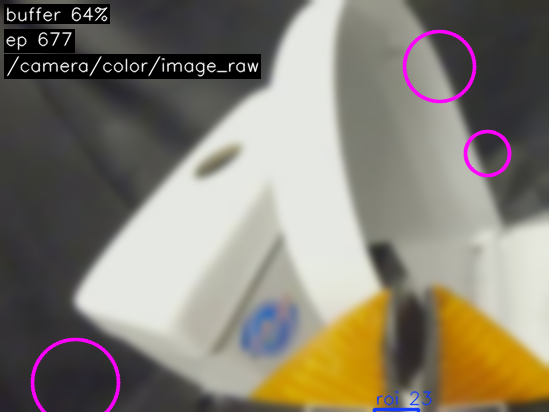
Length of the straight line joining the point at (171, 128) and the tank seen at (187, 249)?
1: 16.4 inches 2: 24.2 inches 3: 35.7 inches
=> 3
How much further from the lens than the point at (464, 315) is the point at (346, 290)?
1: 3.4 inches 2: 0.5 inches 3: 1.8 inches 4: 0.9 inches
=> 4
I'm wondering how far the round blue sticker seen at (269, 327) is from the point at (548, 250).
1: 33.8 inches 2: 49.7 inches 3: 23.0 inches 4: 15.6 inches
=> 4
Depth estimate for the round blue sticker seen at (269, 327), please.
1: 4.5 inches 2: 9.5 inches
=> 2
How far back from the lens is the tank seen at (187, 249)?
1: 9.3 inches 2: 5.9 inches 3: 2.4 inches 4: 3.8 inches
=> 1
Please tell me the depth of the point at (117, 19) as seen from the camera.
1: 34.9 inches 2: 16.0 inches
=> 1
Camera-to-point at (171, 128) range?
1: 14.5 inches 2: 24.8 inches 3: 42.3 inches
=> 3
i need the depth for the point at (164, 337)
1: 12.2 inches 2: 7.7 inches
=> 2
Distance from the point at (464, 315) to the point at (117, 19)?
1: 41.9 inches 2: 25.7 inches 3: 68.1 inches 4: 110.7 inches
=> 1
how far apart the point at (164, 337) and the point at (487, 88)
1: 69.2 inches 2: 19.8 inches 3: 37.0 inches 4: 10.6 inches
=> 3
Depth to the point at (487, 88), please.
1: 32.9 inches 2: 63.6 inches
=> 1
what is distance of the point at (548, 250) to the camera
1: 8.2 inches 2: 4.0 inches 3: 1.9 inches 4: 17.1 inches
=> 4
